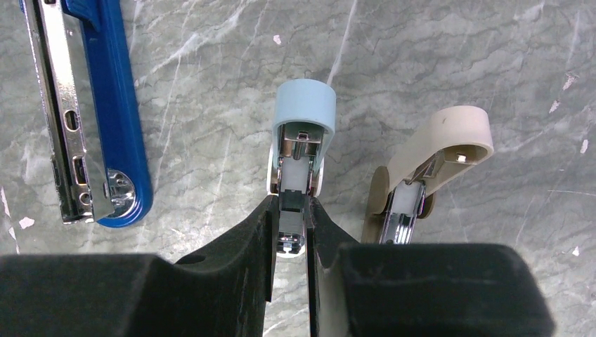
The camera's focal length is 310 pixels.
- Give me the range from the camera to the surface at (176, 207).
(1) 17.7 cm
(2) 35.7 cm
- 1
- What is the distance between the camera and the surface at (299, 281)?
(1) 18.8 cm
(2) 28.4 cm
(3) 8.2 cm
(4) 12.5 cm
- 1
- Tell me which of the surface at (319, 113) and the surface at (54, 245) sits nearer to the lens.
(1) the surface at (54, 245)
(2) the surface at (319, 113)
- 2
